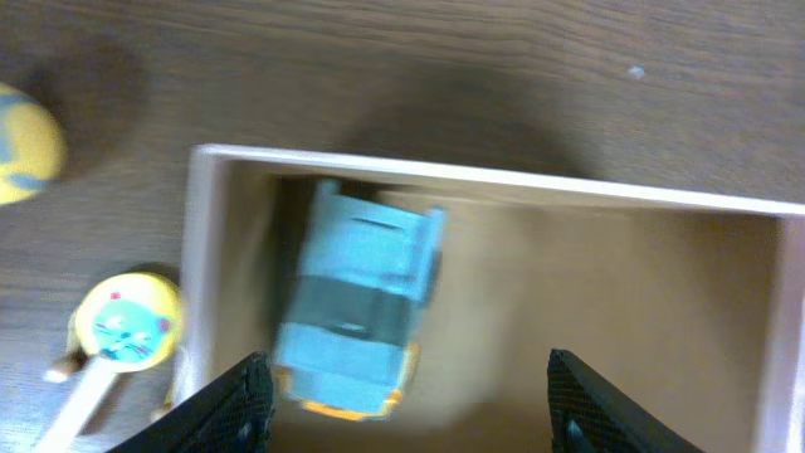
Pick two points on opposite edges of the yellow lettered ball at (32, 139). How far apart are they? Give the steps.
Real span: about 4.5 cm
Endpoints: (32, 100), (32, 195)
Span in pixels = 195 - 100 = 95 px
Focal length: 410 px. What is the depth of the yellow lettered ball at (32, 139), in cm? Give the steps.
Distance from the camera = focal length * real span / span in pixels = 410 * 4.5 / 95 = 19.4 cm
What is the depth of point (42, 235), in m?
0.215
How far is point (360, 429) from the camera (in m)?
0.220
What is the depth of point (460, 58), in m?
0.220
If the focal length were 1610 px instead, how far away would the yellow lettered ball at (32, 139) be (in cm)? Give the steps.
Distance from the camera = focal length * real span / span in pixels = 1610 * 4.5 / 95 = 76.3 cm
